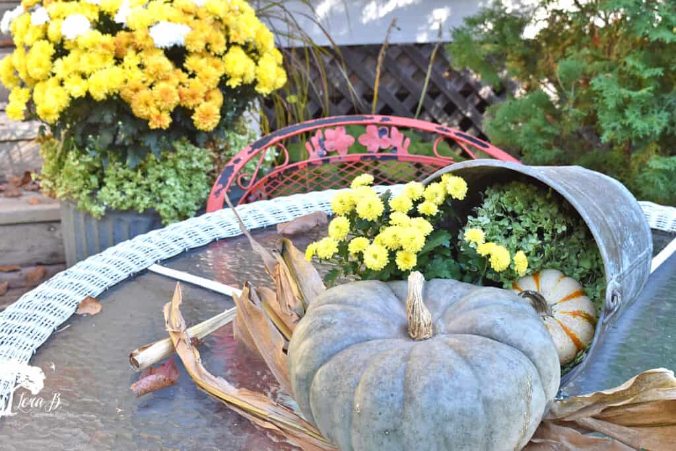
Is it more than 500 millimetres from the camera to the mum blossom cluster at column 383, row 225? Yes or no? Yes.
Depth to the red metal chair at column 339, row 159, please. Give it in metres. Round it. 1.76 metres.
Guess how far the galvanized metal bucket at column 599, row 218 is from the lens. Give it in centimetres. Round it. 104 centimetres.
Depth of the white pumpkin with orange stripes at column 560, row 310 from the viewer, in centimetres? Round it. 110 centimetres.
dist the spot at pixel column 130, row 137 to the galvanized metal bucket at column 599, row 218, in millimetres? 1004 millimetres.
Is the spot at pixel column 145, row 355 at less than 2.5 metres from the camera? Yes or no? Yes.
